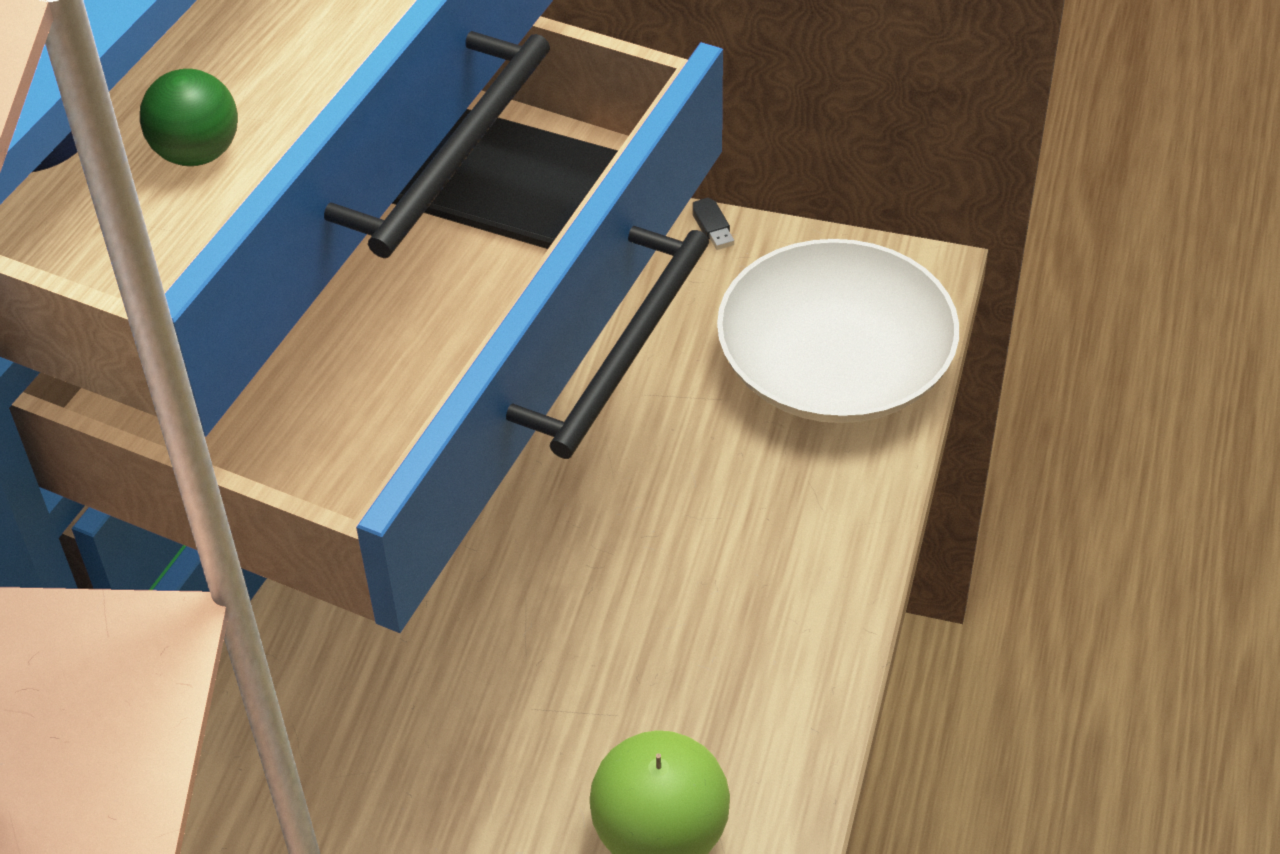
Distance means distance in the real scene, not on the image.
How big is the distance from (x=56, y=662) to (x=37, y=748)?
0.037 metres

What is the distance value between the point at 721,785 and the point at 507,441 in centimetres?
20.8

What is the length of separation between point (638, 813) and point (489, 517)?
243mm

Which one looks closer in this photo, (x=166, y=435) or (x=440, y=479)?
(x=166, y=435)

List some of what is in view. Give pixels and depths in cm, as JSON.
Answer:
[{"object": "USB stick", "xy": [712, 222], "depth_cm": 132.3}]

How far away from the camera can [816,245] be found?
4.170ft

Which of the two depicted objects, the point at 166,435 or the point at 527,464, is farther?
the point at 527,464

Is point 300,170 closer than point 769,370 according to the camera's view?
Yes

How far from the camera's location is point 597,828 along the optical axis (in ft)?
3.344

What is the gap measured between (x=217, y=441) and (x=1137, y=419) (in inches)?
58.33

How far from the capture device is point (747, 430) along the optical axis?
1223 mm

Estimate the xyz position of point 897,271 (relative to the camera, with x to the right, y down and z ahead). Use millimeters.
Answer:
(153, -93, 1266)

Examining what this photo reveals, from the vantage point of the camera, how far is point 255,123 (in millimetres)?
968

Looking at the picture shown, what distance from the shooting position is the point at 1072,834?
1.939m

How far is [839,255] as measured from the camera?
4.182 feet

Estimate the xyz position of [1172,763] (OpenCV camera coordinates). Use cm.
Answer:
(49.8, 31.5, 198.5)

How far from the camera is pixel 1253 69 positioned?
2619mm

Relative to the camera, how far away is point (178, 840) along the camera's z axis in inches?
28.81
